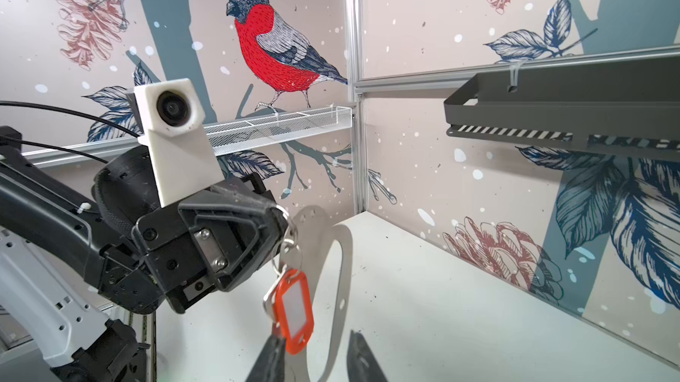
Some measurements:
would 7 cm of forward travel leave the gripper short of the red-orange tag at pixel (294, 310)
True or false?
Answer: False.
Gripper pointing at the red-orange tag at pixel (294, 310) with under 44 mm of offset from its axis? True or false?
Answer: True.
